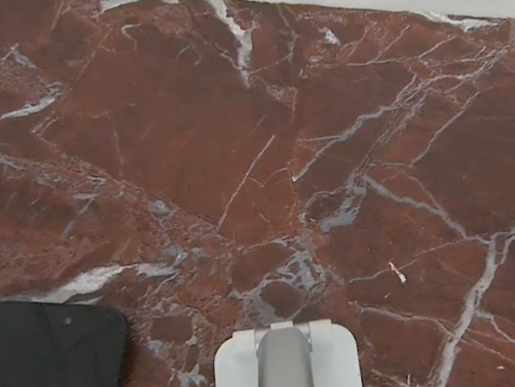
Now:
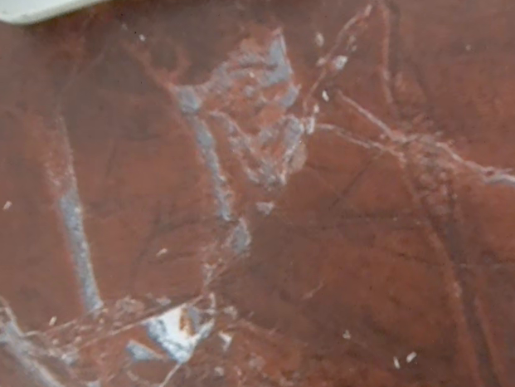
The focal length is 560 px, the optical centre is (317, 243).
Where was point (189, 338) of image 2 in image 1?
out of view
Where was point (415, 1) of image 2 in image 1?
out of view
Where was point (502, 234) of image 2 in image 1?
out of view
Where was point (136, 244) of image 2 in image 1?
out of view
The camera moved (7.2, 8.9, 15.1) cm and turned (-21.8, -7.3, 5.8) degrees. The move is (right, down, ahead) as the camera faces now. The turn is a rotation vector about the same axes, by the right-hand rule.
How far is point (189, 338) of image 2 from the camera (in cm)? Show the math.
In image 1: out of view, so can't triangulate
Estimated depth ≈ 10.7 cm
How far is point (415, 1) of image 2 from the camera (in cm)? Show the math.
In image 1: out of view, so can't triangulate
Estimated depth ≈ 10.1 cm
